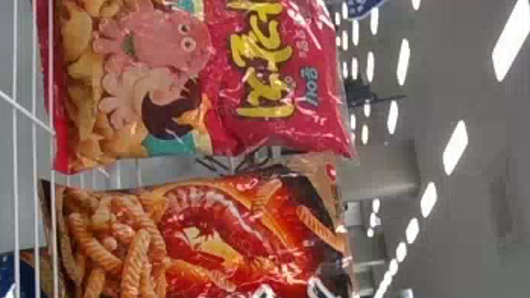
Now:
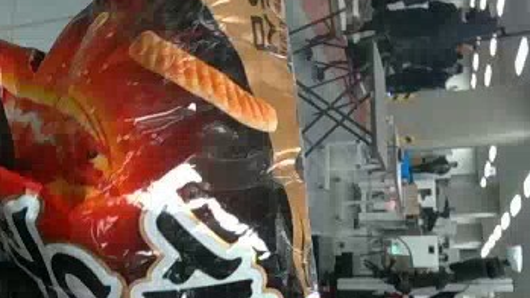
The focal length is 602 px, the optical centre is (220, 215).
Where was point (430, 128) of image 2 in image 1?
hidden
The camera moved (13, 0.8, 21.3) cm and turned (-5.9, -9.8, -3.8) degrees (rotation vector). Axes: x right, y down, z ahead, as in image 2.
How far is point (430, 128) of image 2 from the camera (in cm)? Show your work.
Match in image 1: hidden, so can't triangulate
Depth by eye: about 570.0 cm
